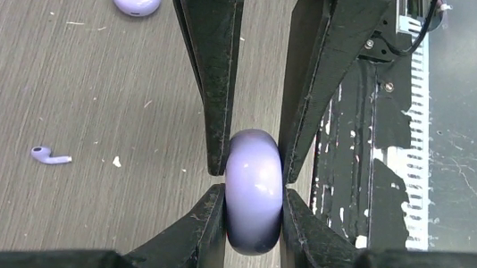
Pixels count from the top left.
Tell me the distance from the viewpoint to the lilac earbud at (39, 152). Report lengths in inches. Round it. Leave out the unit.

12

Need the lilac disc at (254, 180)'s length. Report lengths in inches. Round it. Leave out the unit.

2

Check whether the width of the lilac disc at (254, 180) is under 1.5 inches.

Yes

